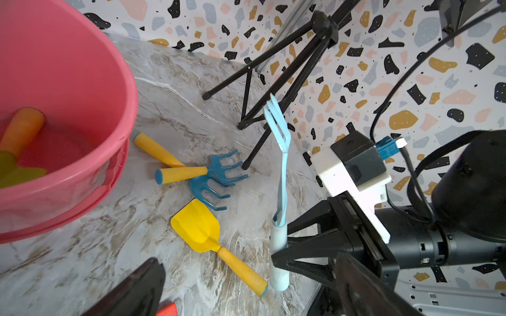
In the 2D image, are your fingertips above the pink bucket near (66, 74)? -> No
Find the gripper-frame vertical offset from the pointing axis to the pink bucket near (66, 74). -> 83 millimeters up
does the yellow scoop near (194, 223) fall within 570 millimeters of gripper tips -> Yes
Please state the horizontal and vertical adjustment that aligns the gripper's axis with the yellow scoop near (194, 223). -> 106 millimeters left, 158 millimeters down
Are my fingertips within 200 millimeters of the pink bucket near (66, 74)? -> No
